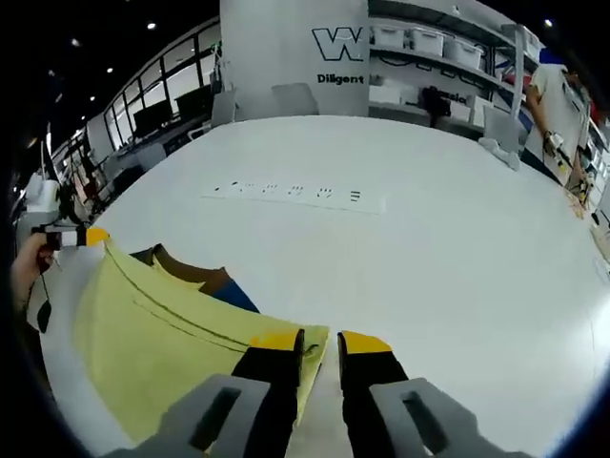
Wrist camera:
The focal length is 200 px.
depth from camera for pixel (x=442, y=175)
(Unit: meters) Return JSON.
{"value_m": 0.314}
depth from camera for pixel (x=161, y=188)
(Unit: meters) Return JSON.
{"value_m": 0.361}
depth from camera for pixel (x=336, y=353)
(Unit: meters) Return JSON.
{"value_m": 0.130}
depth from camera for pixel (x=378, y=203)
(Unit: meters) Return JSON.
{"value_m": 0.252}
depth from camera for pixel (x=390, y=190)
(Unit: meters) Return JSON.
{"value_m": 0.275}
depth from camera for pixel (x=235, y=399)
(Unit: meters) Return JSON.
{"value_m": 0.050}
